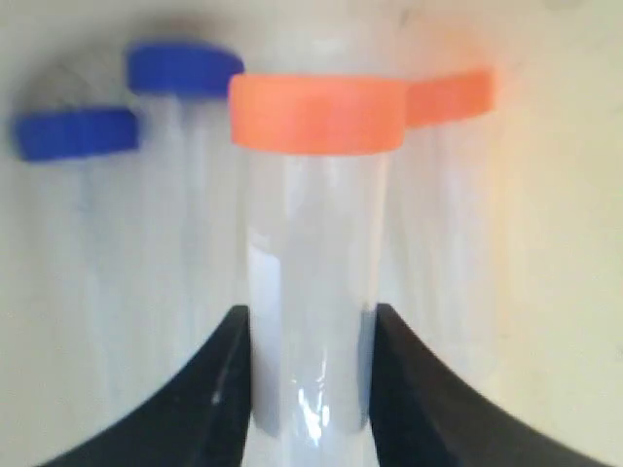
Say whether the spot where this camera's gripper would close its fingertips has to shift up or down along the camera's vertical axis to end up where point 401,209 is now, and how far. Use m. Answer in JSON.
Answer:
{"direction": "up", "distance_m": 0.033}

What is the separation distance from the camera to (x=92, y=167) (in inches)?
6.52

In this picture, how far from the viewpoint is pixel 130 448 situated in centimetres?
6.2

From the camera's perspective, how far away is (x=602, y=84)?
184 mm

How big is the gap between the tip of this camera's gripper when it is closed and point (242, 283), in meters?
0.07

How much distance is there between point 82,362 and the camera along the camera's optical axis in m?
0.18

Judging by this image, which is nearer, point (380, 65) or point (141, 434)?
point (141, 434)

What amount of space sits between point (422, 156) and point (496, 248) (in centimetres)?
5.0

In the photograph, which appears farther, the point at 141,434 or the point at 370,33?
the point at 370,33

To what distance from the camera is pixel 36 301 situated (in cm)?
17.0

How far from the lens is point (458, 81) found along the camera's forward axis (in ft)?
0.58

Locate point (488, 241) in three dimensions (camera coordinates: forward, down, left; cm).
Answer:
(19.2, 1.1, -7.1)

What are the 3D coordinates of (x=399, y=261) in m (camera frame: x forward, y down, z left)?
(0.186, 0.019, -0.035)

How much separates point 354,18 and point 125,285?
0.409ft

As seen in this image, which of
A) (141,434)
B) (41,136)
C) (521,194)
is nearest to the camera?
(141,434)

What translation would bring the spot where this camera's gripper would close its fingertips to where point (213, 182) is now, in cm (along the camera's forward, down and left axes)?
(5.2, -4.3, 3.4)

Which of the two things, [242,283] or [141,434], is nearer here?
[141,434]

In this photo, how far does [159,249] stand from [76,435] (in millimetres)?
78

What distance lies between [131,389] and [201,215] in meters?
0.07

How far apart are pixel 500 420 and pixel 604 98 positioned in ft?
0.53

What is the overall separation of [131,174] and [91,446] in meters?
0.12

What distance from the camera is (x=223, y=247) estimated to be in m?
0.18

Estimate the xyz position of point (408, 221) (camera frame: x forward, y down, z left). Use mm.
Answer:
(183, 3, -37)

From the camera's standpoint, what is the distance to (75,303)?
172mm

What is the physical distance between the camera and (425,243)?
0.610 ft

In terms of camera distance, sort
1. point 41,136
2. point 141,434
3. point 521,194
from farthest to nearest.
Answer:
1. point 521,194
2. point 41,136
3. point 141,434

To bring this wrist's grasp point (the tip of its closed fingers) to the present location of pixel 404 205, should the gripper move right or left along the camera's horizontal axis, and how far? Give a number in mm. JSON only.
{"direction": "right", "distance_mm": 36}
